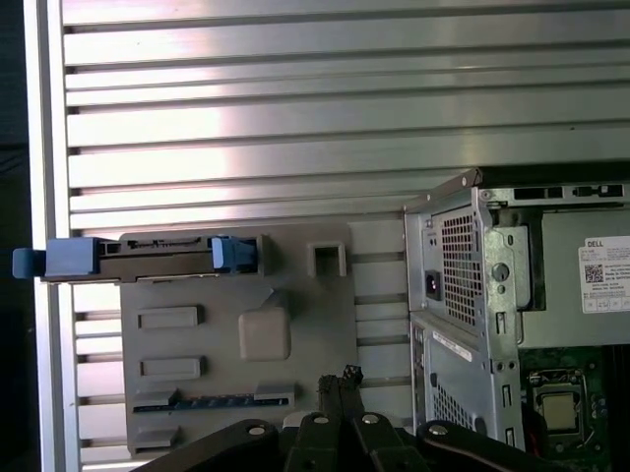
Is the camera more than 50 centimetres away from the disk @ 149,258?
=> Nope
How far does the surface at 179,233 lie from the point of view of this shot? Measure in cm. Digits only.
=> 36.8
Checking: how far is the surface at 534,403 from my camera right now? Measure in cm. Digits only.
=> 35.0
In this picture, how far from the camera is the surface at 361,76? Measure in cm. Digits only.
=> 37.9
